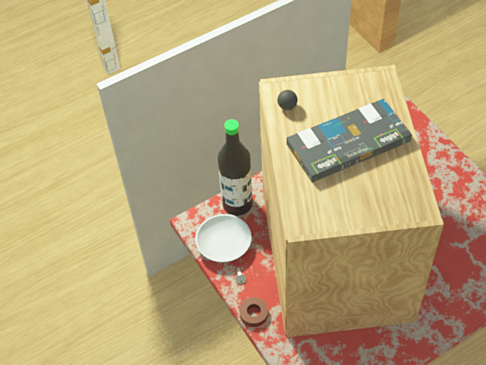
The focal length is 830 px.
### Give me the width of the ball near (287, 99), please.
0.04 metres.

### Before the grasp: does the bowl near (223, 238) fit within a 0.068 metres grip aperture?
Nope.

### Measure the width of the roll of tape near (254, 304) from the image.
0.06 metres.

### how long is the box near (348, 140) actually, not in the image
0.23 metres.

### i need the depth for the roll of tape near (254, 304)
1.87 metres.

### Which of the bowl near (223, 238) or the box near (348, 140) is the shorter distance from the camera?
The box.

